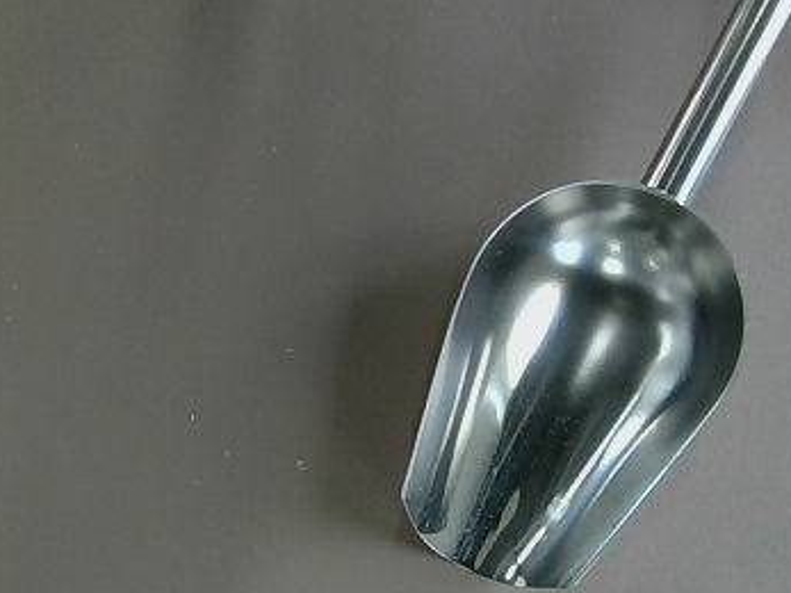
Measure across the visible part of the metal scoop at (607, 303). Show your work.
Actual span ≈ 19.6 cm
Edges: (495, 577), (711, 52)
Apparent span = √((711 − 495)² + (577 − 52)²) = 568 px
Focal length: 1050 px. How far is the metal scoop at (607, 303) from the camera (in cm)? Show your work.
Depth = focal length × actual span ÷ apparent span = 1050 × 19.6 ÷ 568 = 36.2 cm
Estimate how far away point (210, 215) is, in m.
0.400
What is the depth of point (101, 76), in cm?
40.3
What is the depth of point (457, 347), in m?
0.365
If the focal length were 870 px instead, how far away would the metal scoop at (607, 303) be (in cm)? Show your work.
Depth = focal length × actual span ÷ apparent span = 870 × 19.6 ÷ 568 = 30.0 cm
